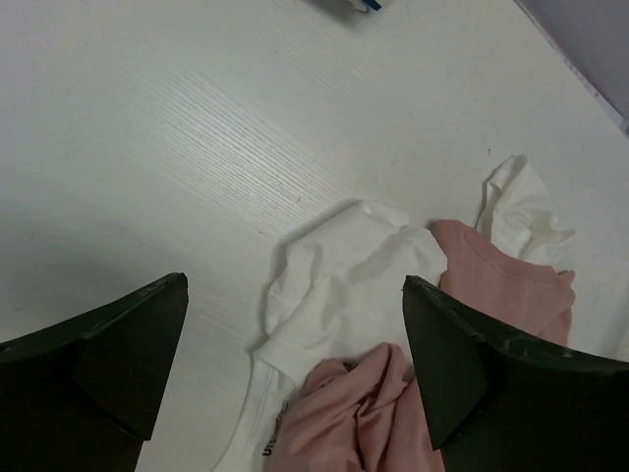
Taking 80 centimetres as the threshold, is the spot at [135, 118] beyond it from the camera? no
Any idea how far the spot at [182, 138] is from the spot at [236, 389]? Roughly is fine. 26 centimetres or so.
Straight-line distance, the spot at [535, 152] to the spot at [135, 118]? Roughly is fine. approx 49 centimetres
Is the spot at [535, 152] or the spot at [182, 138] the nearer one? That's the spot at [182, 138].
What's the as-the-crow-flies distance from the spot at [433, 402] to the spot at [289, 161]? Roughly is fine. They're about 31 centimetres apart.
Camera-to-spot at [395, 26] range? Roughly is fine. 42 centimetres from the camera.
The spot at [289, 161] is how far from the camera? Roughly is fine. I'd estimate 39 centimetres.
Determine whether the spot at [433, 402] or the spot at [236, 389] is closer to the camera. The spot at [433, 402] is closest.
